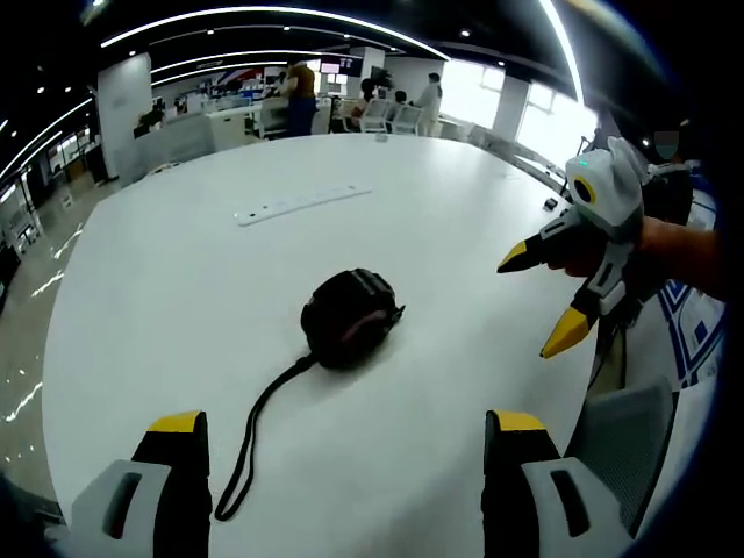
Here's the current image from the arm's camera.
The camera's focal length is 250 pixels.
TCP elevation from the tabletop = 10 cm
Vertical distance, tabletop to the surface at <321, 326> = 6 cm
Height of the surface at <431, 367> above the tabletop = 0 cm
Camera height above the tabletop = 23 cm
